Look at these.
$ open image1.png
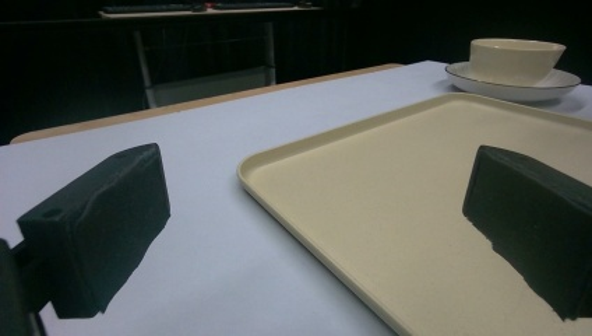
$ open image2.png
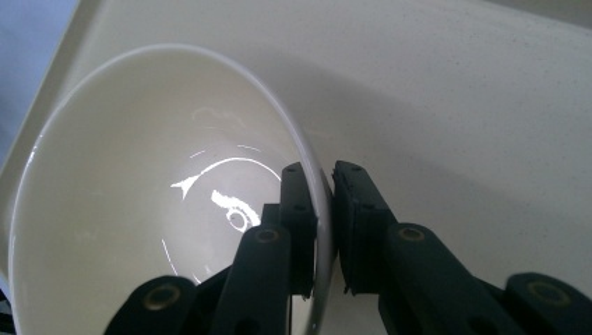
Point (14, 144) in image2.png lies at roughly 210 mm from the camera.
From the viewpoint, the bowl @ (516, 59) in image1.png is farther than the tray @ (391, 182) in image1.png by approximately 179 mm.
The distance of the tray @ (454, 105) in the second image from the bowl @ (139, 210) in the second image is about 142 mm.
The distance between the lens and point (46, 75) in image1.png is 1385 mm.
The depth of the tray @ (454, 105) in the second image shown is 118 mm.
